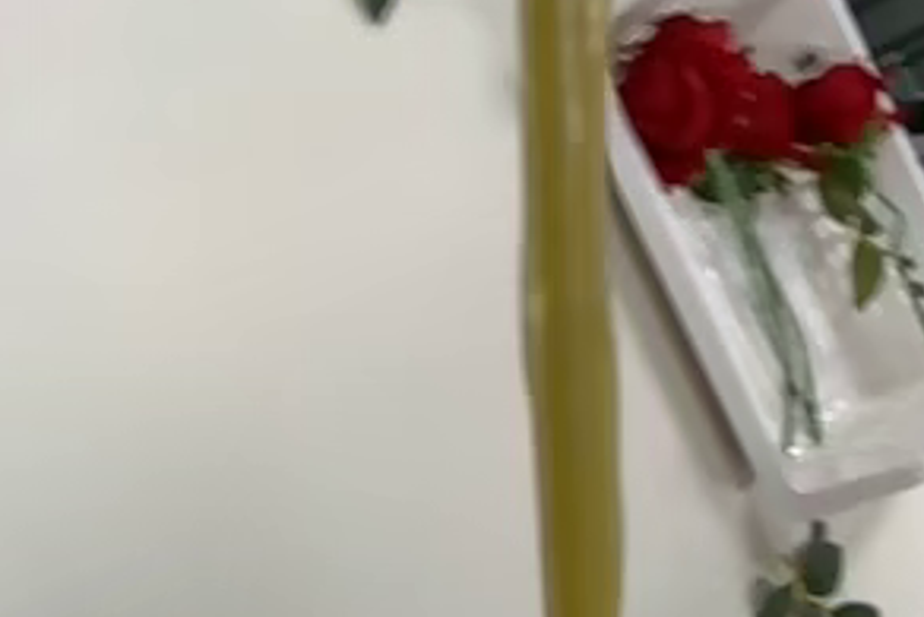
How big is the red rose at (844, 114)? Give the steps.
True size ≈ 5.9 cm
Edge pixels: (844, 64), (844, 147)
Size in pixels = 147 - 64 = 83 px
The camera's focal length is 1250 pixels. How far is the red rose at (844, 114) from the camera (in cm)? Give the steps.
Depth = focal length × true size / size in pixels = 1250 × 5.9 / 83 = 88.9 cm
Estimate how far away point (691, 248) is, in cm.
85.7
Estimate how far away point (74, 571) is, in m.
0.458
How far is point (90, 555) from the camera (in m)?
0.465
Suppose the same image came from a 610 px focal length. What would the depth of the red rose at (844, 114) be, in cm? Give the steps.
Depth = focal length × true size / size in pixels = 610 × 5.9 / 83 = 43.4 cm
